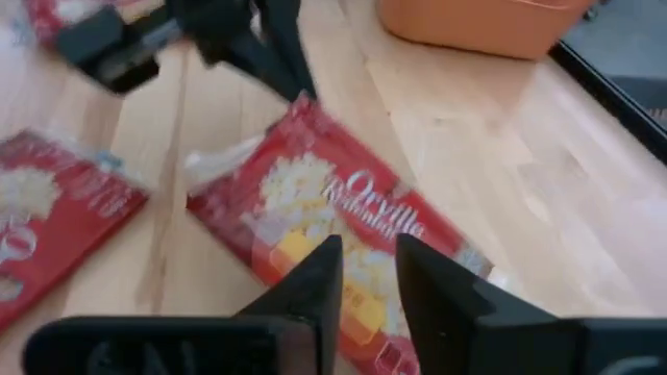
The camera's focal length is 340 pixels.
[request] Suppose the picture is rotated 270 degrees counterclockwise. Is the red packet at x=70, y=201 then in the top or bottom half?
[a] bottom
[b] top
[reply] [b]
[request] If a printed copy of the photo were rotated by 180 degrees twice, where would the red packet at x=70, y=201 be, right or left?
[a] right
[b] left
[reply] [b]
